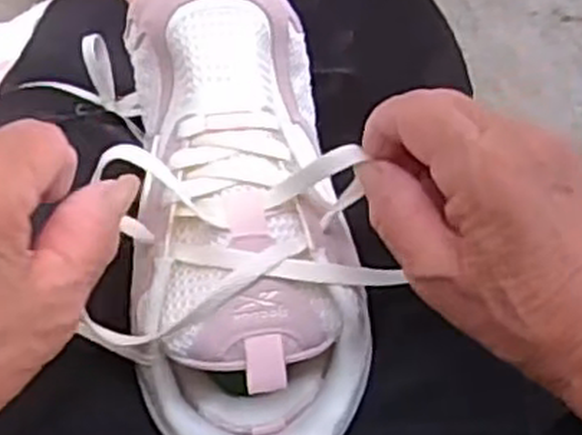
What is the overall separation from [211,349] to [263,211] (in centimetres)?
5.9

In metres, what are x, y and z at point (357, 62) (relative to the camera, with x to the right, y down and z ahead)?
(0.038, -0.089, 0.487)

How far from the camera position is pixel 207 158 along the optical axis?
35.3 cm

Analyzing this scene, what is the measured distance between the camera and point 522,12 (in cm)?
78.0

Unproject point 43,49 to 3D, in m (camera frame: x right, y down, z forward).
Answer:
(-0.161, -0.109, 0.556)

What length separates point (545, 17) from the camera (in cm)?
77.9

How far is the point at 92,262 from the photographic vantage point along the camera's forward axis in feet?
0.865

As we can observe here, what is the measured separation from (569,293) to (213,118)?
16.2cm

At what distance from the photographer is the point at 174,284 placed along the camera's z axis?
1.122 feet

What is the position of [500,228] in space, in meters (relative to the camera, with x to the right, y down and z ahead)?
(0.069, 0.004, 0.281)

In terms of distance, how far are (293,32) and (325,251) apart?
0.377 ft

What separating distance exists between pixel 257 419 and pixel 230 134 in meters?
0.126

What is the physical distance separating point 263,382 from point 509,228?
12.0 cm

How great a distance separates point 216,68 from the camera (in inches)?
14.42

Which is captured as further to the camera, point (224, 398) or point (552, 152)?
point (224, 398)

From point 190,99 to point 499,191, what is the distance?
0.149 metres

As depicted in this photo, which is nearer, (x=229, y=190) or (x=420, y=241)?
(x=420, y=241)

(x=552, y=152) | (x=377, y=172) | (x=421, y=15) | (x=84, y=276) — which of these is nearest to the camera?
(x=84, y=276)

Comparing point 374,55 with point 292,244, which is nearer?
point 292,244

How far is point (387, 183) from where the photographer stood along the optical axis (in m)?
0.318

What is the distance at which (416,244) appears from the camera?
30.0 centimetres

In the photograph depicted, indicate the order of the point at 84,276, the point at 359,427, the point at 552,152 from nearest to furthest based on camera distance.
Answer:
the point at 84,276
the point at 552,152
the point at 359,427

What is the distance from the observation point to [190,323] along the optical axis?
13.26 inches
